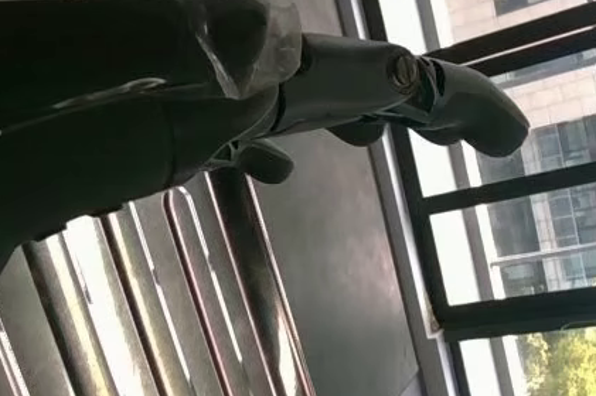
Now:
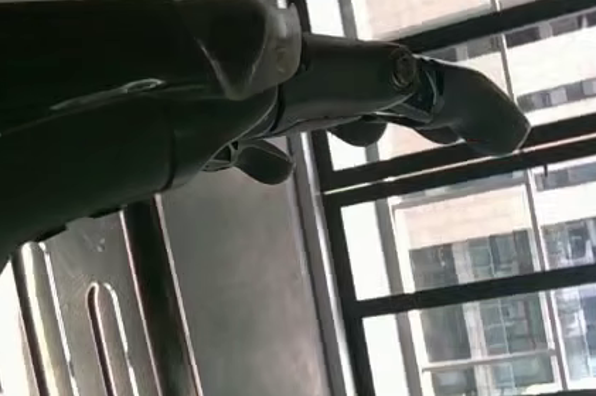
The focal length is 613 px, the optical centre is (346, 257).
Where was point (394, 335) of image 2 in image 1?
[461, 231]
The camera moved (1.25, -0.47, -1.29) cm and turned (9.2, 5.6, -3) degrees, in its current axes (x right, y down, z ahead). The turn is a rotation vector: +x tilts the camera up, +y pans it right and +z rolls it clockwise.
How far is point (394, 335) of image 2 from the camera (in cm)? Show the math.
In image 1: (461, 231)
Lens distortion: small
Corrected for the turn = (461, 231) rotated by (-9.2, -5.6, 3) degrees = (399, 334)
Shift in x = 399 - 394 = 5 px, too small to triangulate
Depth by eye ≈ 194.1 cm
